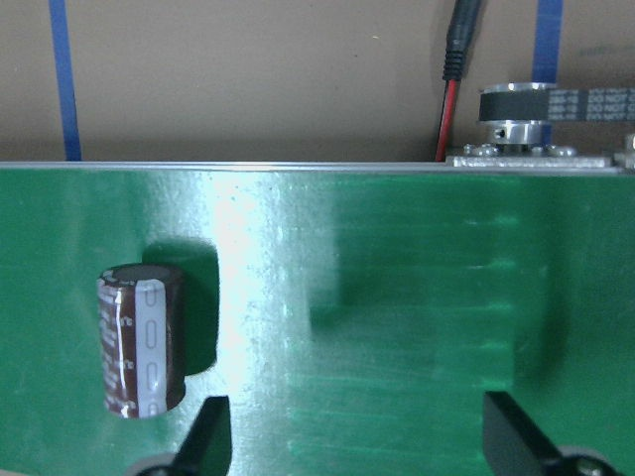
- left/right shift for the capacitor located at 142,326 (centimetres; count right as positive): -7.9
- the capacitor located at 142,326 along-axis distance ahead of gripper (centimetres): 1.4
